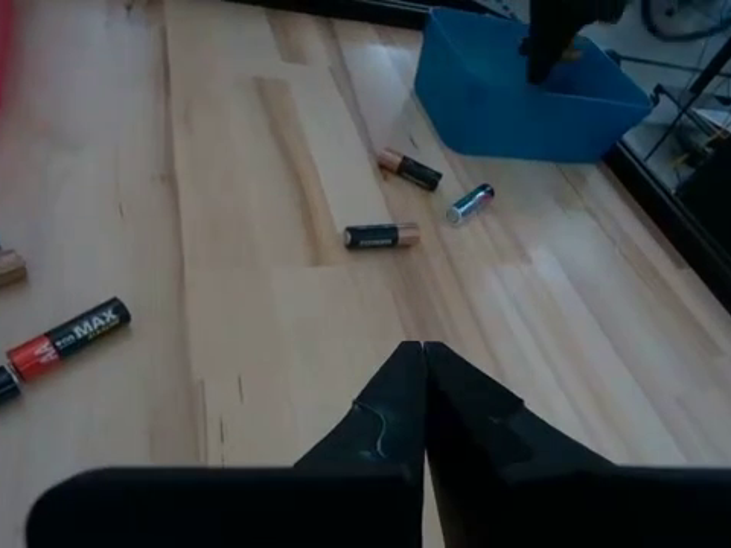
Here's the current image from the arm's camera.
1. Which is farther from the spot the photo was taken from, the point at (x=711, y=197) or the point at (x=584, y=86)?
The point at (x=711, y=197)
2. Which is farther from the spot the photo was taken from, the point at (x=568, y=448) or the point at (x=475, y=331)?
The point at (x=475, y=331)
3. Which is farther from the spot the photo was taken from, the point at (x=410, y=184) or the point at (x=259, y=461)?
The point at (x=410, y=184)
4. Range to the point at (x=166, y=43)?
40 cm
